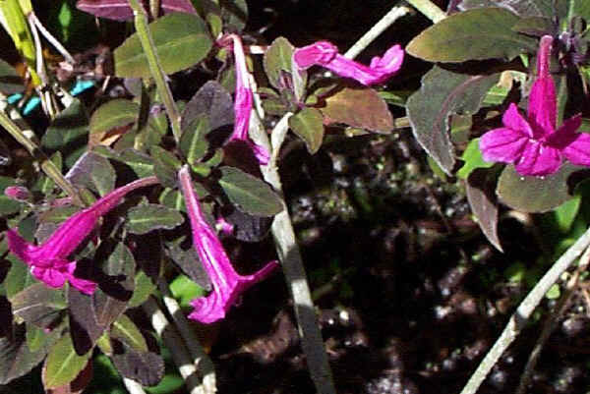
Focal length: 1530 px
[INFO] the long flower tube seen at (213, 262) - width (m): 0.02
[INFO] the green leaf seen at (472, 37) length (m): 0.04
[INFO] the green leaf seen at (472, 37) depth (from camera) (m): 0.44
